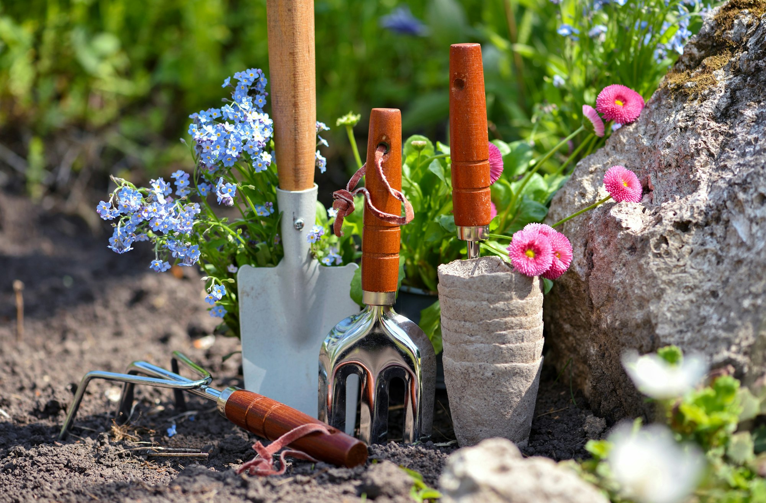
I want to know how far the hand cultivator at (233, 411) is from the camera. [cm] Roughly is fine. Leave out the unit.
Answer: 67
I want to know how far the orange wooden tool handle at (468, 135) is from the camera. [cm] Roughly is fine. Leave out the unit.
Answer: 64
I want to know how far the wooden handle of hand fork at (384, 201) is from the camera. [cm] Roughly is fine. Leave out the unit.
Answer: 65
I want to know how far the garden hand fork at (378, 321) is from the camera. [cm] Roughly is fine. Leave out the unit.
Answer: 68
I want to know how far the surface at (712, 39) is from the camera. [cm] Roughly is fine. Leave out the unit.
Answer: 72
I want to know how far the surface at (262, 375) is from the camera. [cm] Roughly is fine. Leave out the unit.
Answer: 76
